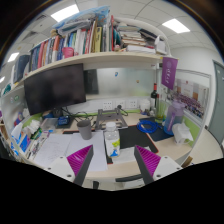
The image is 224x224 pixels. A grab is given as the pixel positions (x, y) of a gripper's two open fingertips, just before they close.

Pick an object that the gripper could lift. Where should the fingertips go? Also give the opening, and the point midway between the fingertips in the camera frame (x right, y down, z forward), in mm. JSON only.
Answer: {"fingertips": [[101, 130], [118, 127]], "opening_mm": 69, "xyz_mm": [-10, 72, 347]}

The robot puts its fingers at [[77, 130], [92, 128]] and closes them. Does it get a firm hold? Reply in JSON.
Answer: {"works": true}

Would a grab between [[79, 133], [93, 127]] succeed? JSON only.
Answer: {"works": true}

